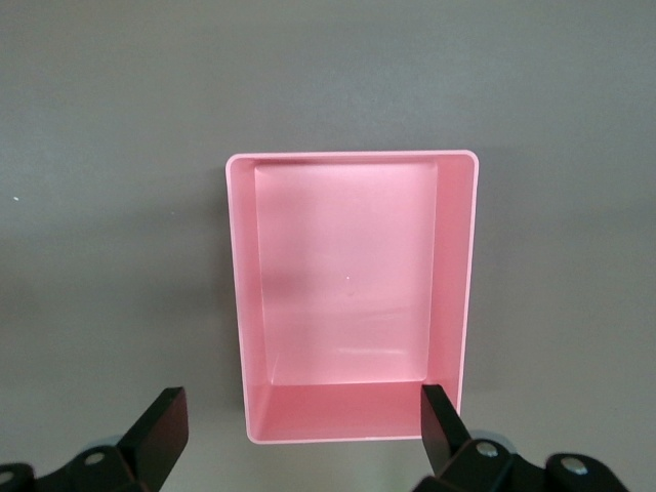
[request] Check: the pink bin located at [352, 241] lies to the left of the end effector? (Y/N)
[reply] N
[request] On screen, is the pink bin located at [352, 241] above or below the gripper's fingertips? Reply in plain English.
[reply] The pink bin located at [352, 241] appears above the gripper's fingertips in the photo.
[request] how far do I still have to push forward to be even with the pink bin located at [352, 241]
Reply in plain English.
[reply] To be level with the pink bin located at [352, 241], the gripper must still advance 33.2 cm.
